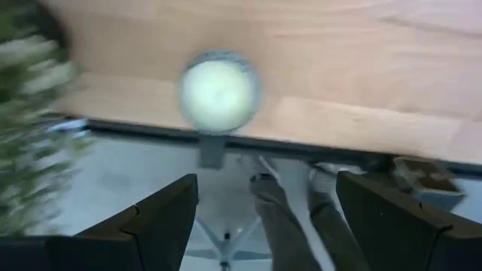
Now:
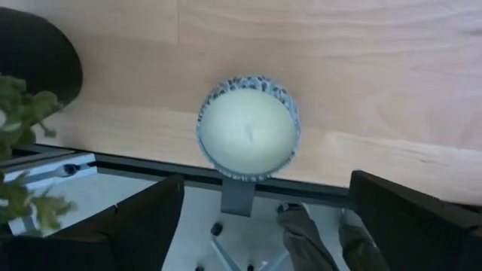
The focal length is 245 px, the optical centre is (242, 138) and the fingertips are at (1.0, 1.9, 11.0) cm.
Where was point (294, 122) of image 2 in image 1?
[255, 88]
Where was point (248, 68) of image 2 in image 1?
[217, 44]
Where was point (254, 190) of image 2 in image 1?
[224, 146]
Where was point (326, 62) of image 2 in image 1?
[280, 40]
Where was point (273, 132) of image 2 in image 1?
[238, 96]
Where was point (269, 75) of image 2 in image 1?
[235, 50]
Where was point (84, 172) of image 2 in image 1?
[78, 135]
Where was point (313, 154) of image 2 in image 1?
[271, 116]
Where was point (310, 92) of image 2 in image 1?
[267, 64]
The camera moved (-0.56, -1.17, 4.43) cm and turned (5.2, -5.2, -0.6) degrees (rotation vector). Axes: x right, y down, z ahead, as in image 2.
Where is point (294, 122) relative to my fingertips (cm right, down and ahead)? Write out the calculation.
Match in image 1: (255, 88)
Lens distortion: small, but the point shifts too little to triangulate reliably
Estimated depth ≈ 14.5 cm
Right of the camera = (x − centre x) × depth / focal length = (294 − 242) × 14.5 / 245 = 3.1 cm
Down from the camera = (y − centre y) × depth / focal length = (122 − 138) × 14.5 / 245 = -0.9 cm
From the fingertips = (right, down, depth) − fingertips = (3.1, -0.9, 14.5) − (1.0, 1.9, 11.0) = (2.1, -2.8, 3.5) cm
Between the fingers? no
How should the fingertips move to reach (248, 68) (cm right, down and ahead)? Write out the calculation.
Match in image 1: (217, 44)
Lens distortion: small
With the camera's turn undone = (217, 44) rotated by (-5.2, 5.2, 0.6) degrees = (241, 69)
Shift in x = 241 − 248 = -7 px, too small to triangulate
Estimated depth ≈ 16.7 cm
Right of the camera = (x − centre x) × depth / focal length = (248 − 242) × 16.7 / 245 = 0.4 cm
Down from the camera = (y − centre y) × depth / focal length = (68 − 138) × 16.7 / 245 = -4.8 cm
From the fingertips = (right, down, depth) − fingertips = (0.4, -4.8, 16.7) − (1.0, 1.9, 11.0) = (-0.6, -6.7, 5.7) cm
Between the fingers? no
